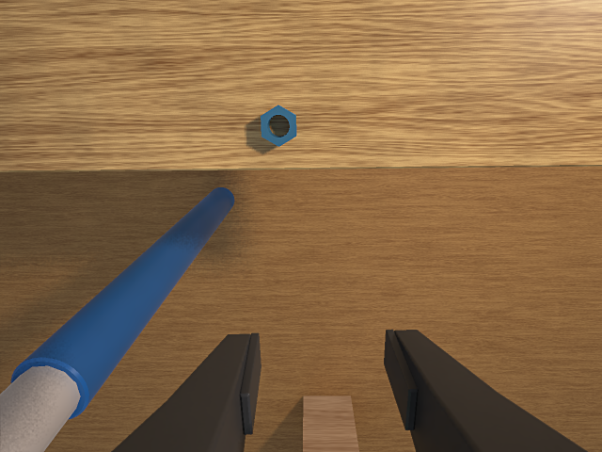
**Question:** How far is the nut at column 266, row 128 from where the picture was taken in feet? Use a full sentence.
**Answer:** The distance from the camera to the nut at column 266, row 128 is 1.1 ft.

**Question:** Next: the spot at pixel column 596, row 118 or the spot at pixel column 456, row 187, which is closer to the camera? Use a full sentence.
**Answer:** In the comparison between the spot at pixel column 596, row 118 and the spot at pixel column 456, row 187, the closer to the camera is the spot at pixel column 596, row 118.

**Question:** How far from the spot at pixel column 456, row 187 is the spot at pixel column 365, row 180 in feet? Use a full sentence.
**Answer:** In the real scene, the spot at pixel column 365, row 180 and the spot at pixel column 456, row 187 are separated by 1.0 ft, point to point.

